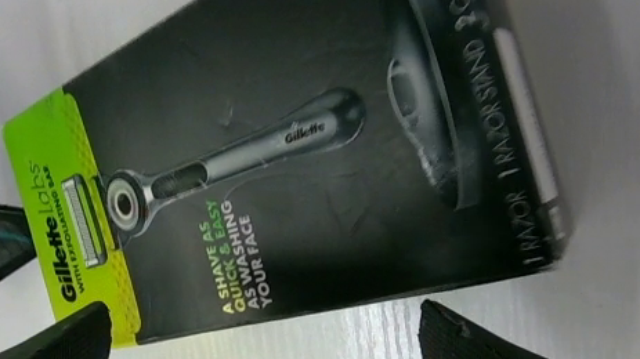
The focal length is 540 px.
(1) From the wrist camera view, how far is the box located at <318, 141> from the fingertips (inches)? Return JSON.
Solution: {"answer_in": 1.9}
